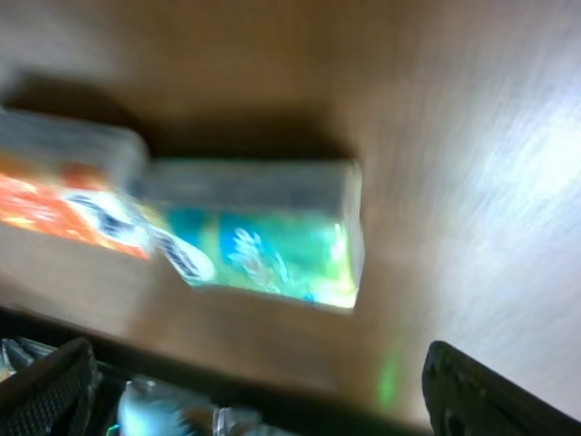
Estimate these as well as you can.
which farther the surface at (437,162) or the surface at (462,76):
surface at (437,162)
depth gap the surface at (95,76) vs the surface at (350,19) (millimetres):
29
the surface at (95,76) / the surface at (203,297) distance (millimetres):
140
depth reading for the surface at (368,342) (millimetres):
218
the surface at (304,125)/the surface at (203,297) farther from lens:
surface at (203,297)
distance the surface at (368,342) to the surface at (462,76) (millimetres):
157
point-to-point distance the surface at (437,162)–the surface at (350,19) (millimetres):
49
